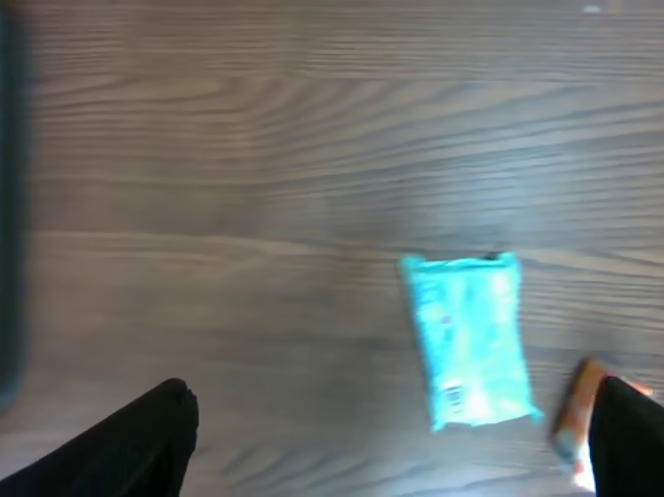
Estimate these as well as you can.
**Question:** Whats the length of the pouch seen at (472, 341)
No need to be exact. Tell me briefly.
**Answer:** I make the pouch seen at (472, 341) about 119 millimeters.

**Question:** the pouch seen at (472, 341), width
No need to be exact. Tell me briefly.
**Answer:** Something like 69 millimeters.

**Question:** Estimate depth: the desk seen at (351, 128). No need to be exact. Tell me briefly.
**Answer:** I'd estimate 349 millimeters.

